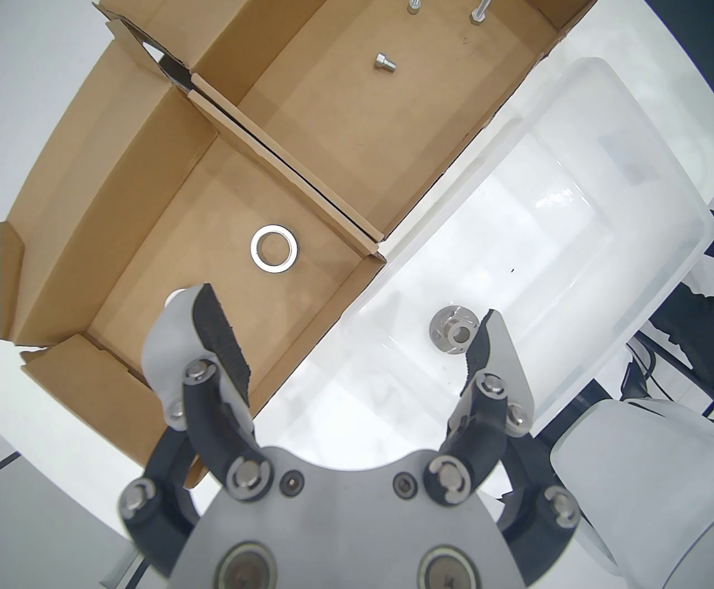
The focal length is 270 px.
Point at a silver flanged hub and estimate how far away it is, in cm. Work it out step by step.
Location: (452, 331)
Opposite edges: (440, 350), (464, 308)
Size in the image = √((464 − 440)² + (350 − 308)²) = 48 px
True size ≈ 5.4 cm
Depth = focal length × true size / size in the image = 270 × 5.4 / 48 = 30.4 cm
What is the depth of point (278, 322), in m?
0.303
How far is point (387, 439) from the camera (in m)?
0.331
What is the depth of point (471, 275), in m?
0.299
